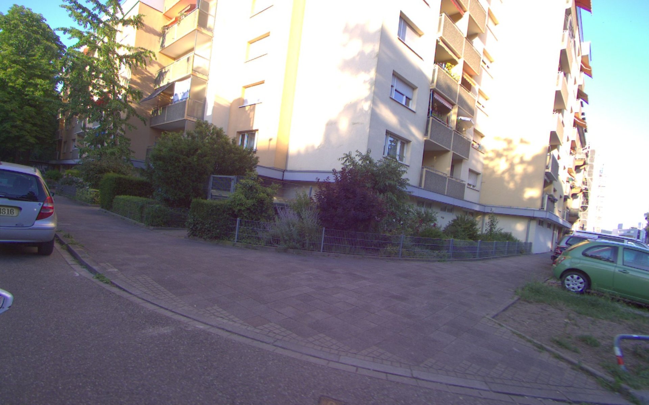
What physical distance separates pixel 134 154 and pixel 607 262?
27.3 meters

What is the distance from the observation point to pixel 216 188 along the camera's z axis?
13693mm

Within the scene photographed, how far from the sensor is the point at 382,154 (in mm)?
15790

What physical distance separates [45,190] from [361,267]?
666 cm

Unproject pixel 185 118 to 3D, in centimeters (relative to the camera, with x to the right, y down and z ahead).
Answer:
(-881, -564, 2089)

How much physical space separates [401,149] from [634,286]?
37.6ft

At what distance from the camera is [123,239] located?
8919 mm

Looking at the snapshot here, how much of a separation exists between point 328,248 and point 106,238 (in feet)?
19.4

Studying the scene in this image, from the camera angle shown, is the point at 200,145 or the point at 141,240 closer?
the point at 141,240

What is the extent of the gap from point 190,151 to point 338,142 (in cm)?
693

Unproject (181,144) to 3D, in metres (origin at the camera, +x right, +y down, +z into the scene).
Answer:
(-5.60, -2.52, 12.95)

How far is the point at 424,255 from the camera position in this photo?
35.8ft

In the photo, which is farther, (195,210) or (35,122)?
(35,122)

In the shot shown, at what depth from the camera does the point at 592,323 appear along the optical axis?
607 centimetres

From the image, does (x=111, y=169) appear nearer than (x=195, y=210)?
No

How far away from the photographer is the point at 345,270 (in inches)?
309

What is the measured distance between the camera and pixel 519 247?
64.3ft

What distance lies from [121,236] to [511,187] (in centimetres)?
2417

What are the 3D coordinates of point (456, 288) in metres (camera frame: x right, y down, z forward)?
(2.89, 1.64, 7.39)

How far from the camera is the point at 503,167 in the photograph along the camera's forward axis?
24.4 m

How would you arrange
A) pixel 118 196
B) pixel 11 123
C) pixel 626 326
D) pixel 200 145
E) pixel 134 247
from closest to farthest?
pixel 626 326 → pixel 134 247 → pixel 200 145 → pixel 118 196 → pixel 11 123

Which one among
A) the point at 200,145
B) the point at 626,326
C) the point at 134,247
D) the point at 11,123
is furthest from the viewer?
the point at 11,123

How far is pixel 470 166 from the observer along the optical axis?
23.6 meters
